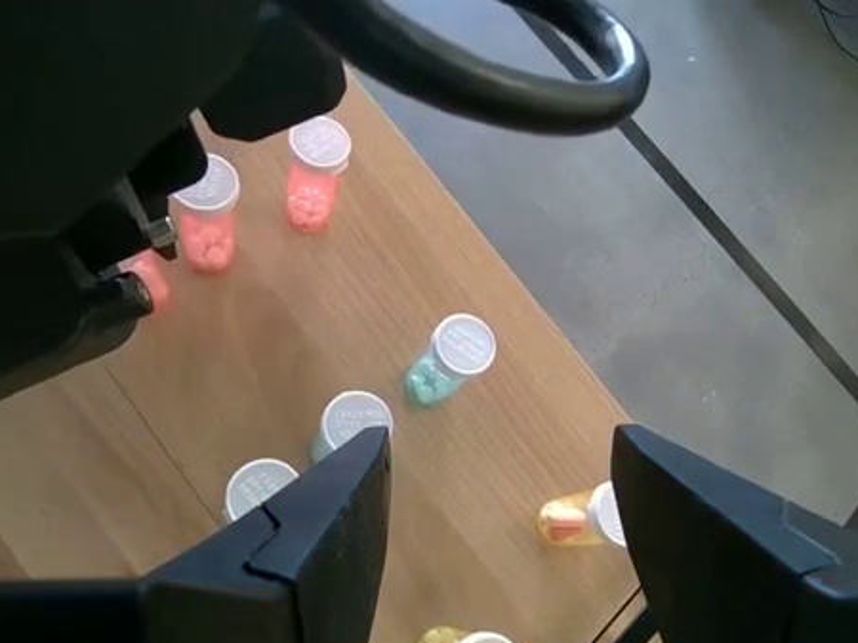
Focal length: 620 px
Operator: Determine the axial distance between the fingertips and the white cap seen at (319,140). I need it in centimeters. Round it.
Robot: 18cm
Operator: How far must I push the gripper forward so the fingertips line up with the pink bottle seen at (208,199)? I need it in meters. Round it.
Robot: 0.15m
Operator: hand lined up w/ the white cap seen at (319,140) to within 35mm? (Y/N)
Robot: N
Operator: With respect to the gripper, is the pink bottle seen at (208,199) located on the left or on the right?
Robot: Left
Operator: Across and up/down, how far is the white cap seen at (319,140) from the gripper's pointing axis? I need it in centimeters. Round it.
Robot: 7cm left / 4cm up
